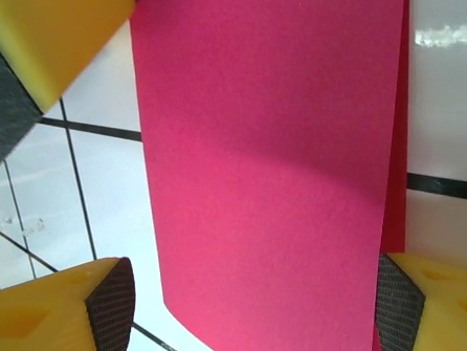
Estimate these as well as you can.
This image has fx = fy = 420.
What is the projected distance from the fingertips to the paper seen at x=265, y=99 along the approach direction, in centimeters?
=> The paper seen at x=265, y=99: 3.5 centimeters.
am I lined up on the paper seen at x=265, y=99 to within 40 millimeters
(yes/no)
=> Yes
